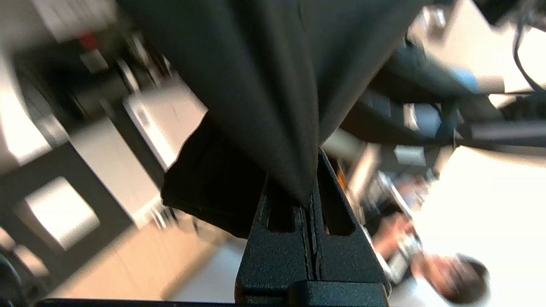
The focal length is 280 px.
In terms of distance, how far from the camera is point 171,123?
15.53 inches

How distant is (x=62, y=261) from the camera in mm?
313

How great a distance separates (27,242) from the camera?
11.39 inches
